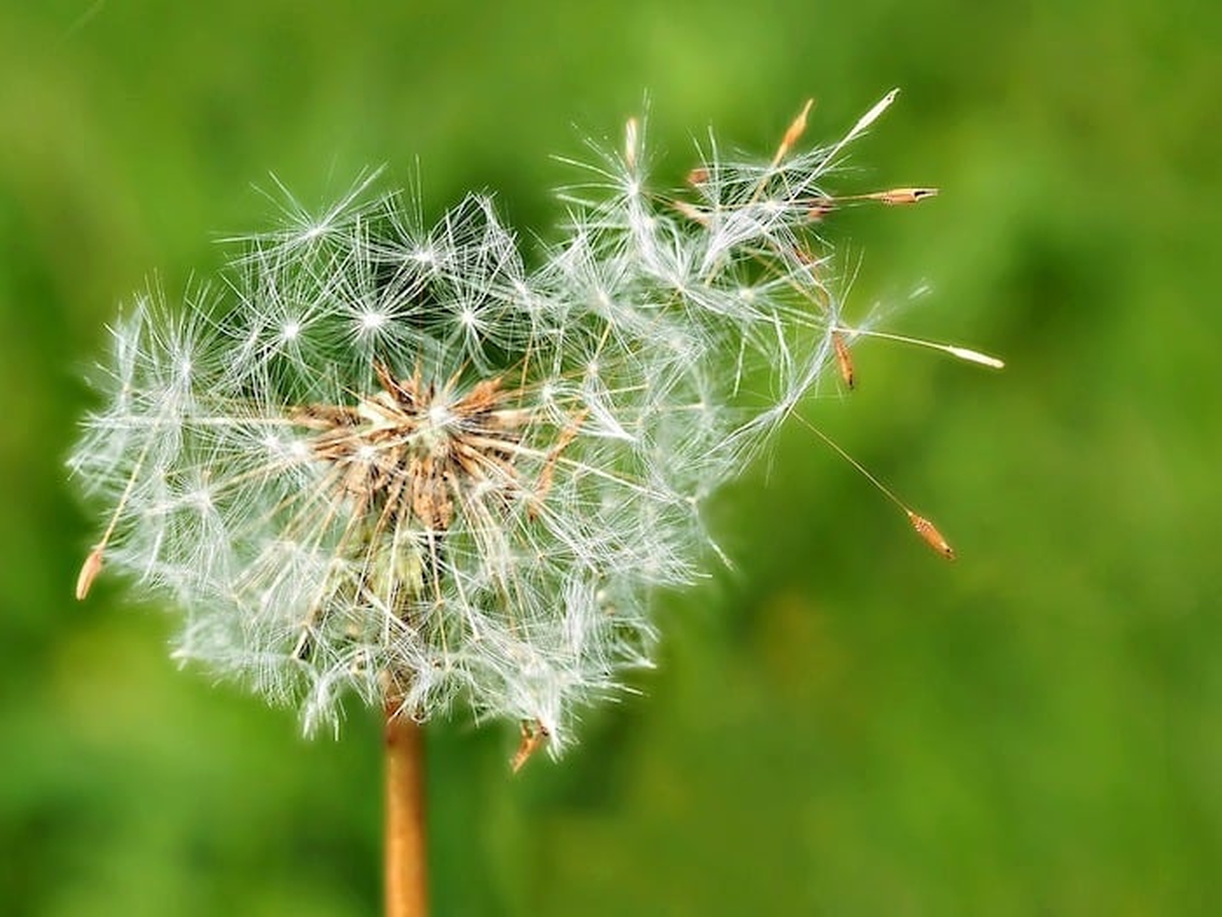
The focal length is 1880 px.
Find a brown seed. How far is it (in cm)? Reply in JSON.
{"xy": [903, 196], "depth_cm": 10.7}
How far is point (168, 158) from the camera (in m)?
0.146
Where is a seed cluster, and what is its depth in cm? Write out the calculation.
Location: (463, 430)
Endpoints: (79, 591), (931, 193)
Size in pixels = √((931 - 79)² + (591 - 193)²) = 940 px
Physical size ≈ 5.9 cm
Distance = focal length · physical size / size in pixels = 1880 · 5.9 / 940 = 11.8 cm
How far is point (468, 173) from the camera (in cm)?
14.5
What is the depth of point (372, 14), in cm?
14.9
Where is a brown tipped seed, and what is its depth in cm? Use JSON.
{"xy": [552, 461], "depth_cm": 11.7}
